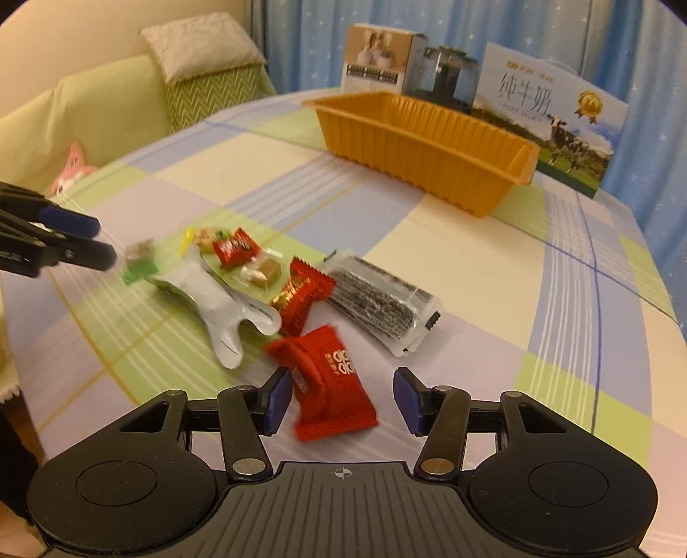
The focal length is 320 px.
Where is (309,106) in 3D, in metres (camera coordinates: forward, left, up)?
(0.326, 0.039, 0.221)

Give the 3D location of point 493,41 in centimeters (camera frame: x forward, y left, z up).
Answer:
(56.4, -38.9, 66.1)

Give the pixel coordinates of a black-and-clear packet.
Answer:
[380,301]

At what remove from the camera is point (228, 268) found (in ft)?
0.72

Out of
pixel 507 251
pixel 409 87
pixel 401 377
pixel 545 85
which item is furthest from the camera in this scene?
pixel 409 87

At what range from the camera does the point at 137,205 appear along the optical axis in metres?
0.29

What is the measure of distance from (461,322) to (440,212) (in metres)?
0.14

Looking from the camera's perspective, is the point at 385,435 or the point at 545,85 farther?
the point at 545,85

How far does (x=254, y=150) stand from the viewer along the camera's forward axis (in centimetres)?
38.7

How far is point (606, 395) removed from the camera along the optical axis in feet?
0.58

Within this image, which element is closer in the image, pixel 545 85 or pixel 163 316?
pixel 163 316

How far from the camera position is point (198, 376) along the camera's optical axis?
17.0cm

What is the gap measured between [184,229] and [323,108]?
7.93 inches

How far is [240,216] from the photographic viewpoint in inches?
11.03

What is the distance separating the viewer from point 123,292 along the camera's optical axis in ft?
0.67

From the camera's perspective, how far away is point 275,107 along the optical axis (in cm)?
52.8

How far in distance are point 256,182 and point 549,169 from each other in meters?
0.49

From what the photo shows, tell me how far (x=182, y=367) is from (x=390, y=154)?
0.29 meters

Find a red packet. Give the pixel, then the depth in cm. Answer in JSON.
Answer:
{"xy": [329, 382], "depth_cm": 14.4}
